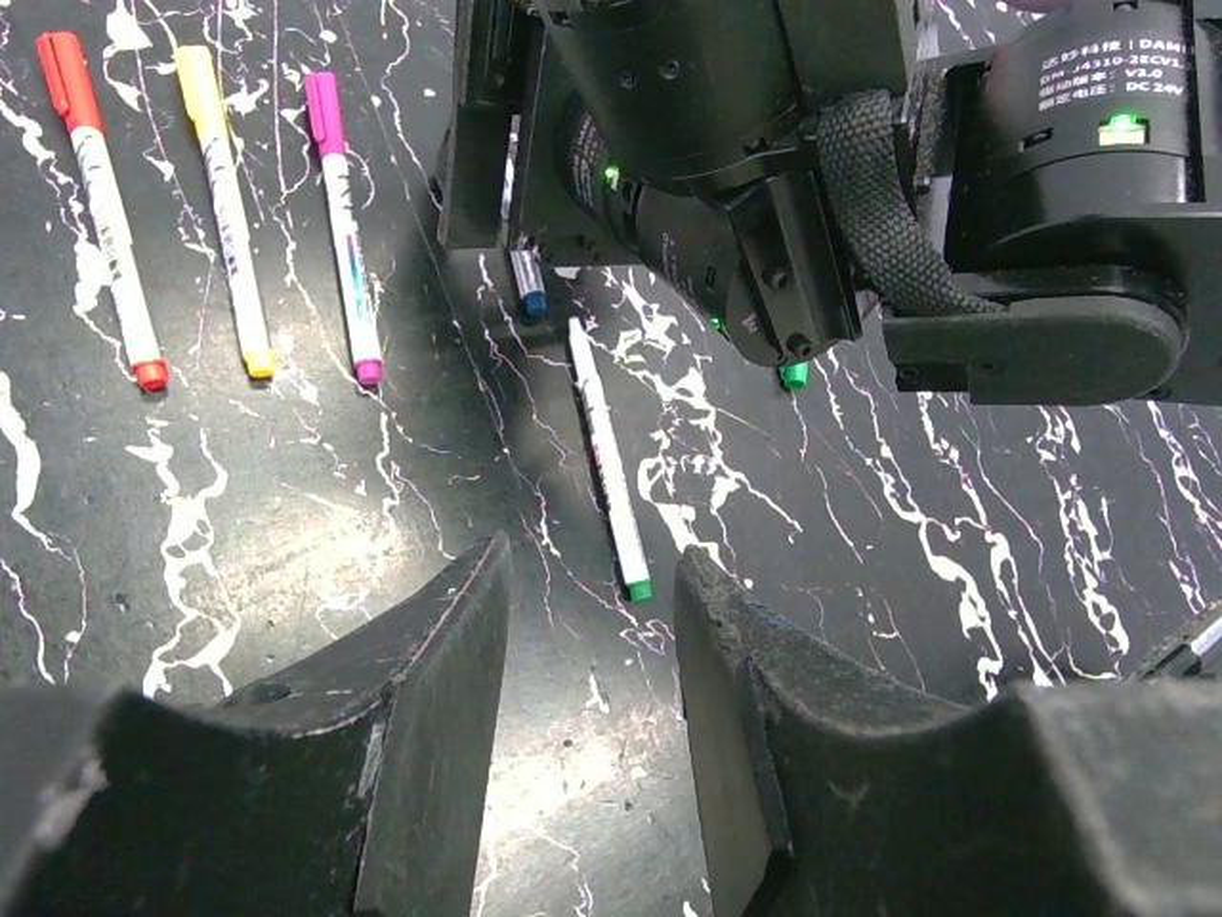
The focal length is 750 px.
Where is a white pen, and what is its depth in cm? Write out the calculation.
Pixel: (634, 568)
Edges: (571, 318), (642, 599)
Apparent size = √((642 - 571)² + (599 - 318)²) = 290 px
Physical size ≈ 12.9 cm
Depth = focal length × physical size / apparent size = 750 × 12.9 / 290 = 33.4 cm
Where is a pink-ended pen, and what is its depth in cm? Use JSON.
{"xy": [319, 85], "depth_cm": 31.4}
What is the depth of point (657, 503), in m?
0.337
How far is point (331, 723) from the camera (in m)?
0.061
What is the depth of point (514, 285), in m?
0.338
